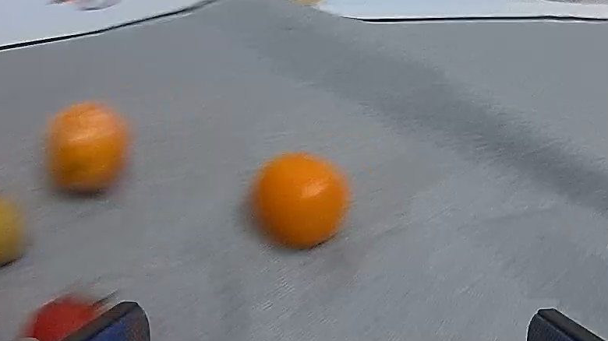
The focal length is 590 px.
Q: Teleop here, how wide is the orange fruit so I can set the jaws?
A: 3.8 centimeters.
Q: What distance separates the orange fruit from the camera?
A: 21.0 centimeters.
